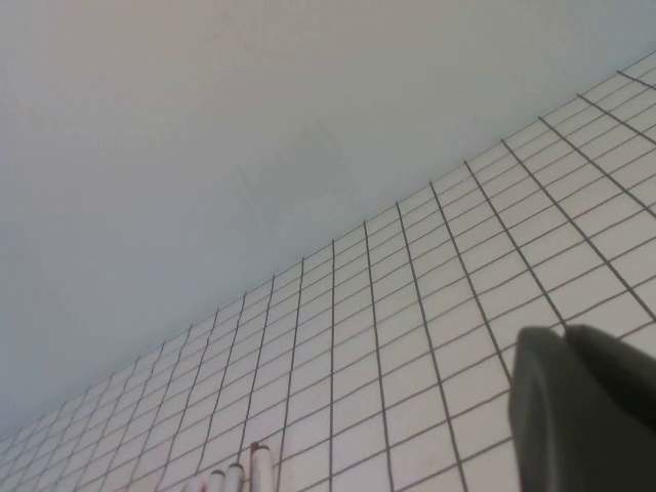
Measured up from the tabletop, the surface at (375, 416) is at 0.0 cm.
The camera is 27.9 cm above the tabletop.
